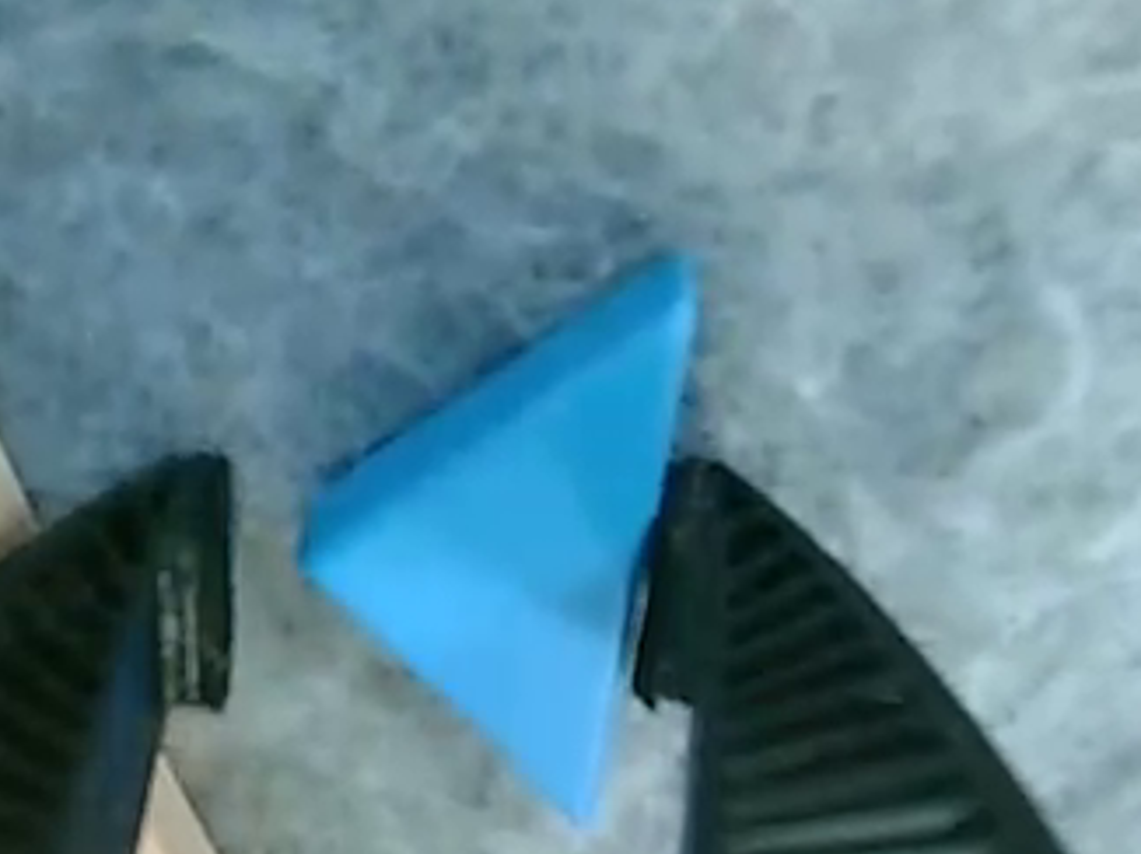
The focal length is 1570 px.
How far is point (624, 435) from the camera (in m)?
0.109
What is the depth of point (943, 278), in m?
0.109
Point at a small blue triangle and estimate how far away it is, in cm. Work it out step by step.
Pixel: (516, 495)
Endpoints: (325, 479), (644, 543)
Apparent size = √((644 - 325)² + (543 - 479)²) = 325 px
Real size ≈ 2.4 cm
Distance = focal length · real size / apparent size = 1570 · 2.4 / 325 = 11.6 cm
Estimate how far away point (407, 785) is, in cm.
13.1
